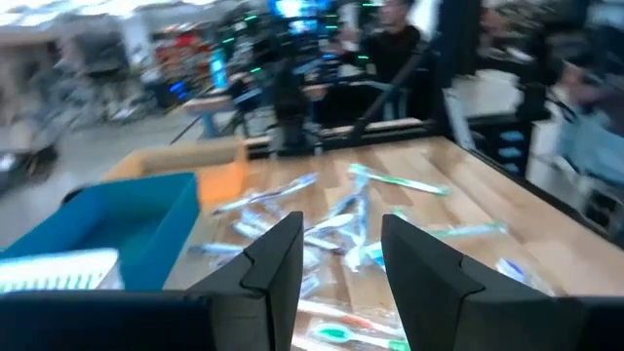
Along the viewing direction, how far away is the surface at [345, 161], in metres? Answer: 0.699 m.
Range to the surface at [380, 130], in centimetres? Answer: 81.9 cm.
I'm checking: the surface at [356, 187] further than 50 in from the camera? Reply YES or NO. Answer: NO.
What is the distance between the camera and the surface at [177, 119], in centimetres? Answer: 456.7 cm.
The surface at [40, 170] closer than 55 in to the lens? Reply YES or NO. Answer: NO.
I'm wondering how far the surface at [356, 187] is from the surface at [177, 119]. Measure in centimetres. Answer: 458.3 cm.
